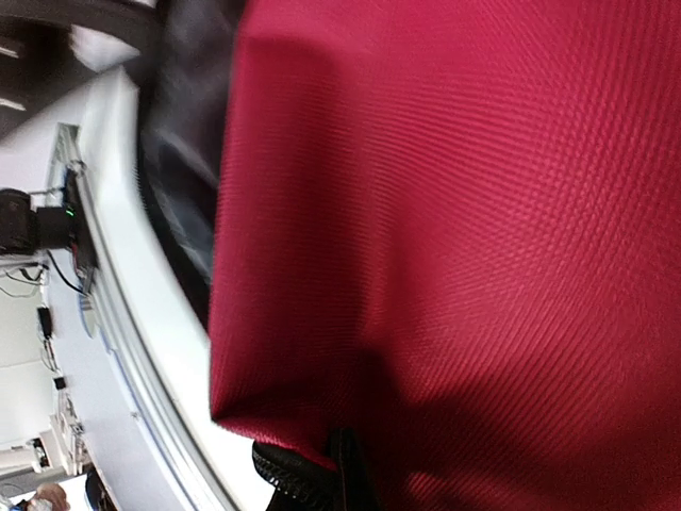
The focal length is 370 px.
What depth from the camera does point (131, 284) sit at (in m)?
0.355

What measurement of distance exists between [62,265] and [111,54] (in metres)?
0.570

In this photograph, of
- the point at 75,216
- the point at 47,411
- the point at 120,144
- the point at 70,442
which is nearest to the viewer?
the point at 120,144

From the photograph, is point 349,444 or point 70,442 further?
point 70,442

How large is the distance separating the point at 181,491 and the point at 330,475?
359 mm

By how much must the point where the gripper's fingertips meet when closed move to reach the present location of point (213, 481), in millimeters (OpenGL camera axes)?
(-114, -159, -193)

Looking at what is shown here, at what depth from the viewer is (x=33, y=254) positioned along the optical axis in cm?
37.3

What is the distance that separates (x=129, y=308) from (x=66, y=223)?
0.179 metres

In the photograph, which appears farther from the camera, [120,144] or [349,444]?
[120,144]

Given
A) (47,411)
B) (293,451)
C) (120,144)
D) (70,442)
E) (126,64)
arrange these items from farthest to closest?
(47,411) → (70,442) → (120,144) → (126,64) → (293,451)

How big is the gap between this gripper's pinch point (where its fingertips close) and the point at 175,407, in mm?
290

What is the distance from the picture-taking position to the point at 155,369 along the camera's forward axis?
0.334m

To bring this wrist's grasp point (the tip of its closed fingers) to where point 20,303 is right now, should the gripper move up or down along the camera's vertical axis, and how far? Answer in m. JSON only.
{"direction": "down", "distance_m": 0.150}

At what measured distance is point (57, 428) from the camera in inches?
29.31

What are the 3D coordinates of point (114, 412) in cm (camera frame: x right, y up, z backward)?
(-30.6, -21.9, -42.0)

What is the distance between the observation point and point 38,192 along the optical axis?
529mm

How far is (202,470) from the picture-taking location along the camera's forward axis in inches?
11.46

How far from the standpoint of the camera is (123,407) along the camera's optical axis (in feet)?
1.262

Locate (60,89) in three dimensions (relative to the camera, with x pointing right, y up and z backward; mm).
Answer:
(-99, 60, -98)

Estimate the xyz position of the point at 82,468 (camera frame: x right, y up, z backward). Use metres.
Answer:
(-0.720, -0.611, -0.760)

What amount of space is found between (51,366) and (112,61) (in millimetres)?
935

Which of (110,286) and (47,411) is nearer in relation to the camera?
(110,286)

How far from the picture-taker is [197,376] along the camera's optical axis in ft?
0.940

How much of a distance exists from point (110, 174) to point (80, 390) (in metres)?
0.441

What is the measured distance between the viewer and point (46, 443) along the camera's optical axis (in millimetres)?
704

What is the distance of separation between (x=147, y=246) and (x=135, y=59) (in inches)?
9.95
